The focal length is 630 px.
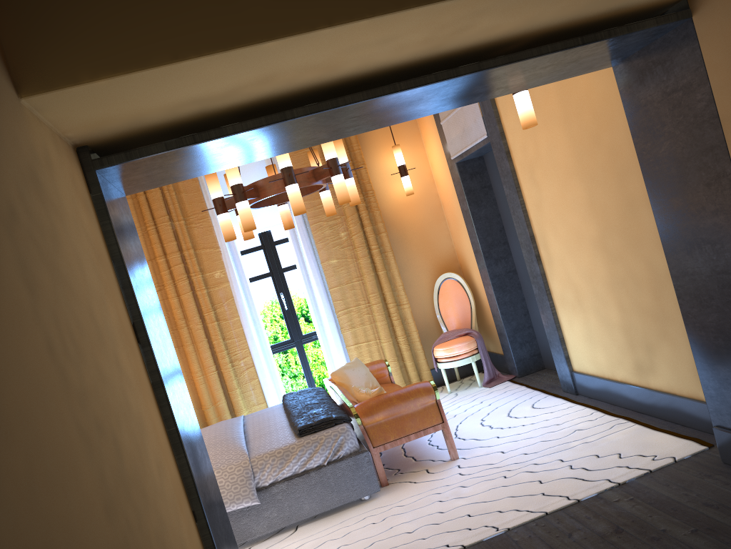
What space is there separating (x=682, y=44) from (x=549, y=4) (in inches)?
36.1

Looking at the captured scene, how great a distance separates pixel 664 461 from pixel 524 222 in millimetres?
2189

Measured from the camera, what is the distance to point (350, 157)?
6.47 meters

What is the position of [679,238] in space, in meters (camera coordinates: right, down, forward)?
(1.54, -0.24, 3.11)

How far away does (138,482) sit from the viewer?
1619 millimetres

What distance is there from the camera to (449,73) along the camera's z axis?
242 centimetres

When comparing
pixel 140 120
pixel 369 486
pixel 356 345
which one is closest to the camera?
pixel 140 120

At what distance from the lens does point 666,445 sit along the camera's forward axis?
365 cm

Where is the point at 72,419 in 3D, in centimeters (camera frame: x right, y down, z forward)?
(-58, 26, 126)

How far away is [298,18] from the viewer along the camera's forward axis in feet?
5.79

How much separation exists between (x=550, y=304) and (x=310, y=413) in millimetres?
2086

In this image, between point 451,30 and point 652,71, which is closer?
point 451,30

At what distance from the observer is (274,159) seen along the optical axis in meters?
6.42

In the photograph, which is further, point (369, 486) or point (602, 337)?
point (602, 337)

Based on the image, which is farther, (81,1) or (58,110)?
(58,110)

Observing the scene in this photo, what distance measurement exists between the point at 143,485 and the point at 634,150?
3.12m

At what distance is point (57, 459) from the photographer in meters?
1.11

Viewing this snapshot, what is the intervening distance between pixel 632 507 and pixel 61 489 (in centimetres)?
282

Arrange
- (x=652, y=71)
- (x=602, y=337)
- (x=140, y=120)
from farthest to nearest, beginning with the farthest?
(x=602, y=337) → (x=652, y=71) → (x=140, y=120)

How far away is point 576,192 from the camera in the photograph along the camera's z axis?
4.27 m

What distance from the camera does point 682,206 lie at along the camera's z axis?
3.02m

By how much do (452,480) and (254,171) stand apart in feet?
13.1

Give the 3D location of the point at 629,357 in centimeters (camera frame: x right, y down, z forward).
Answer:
(177, 47, 425)
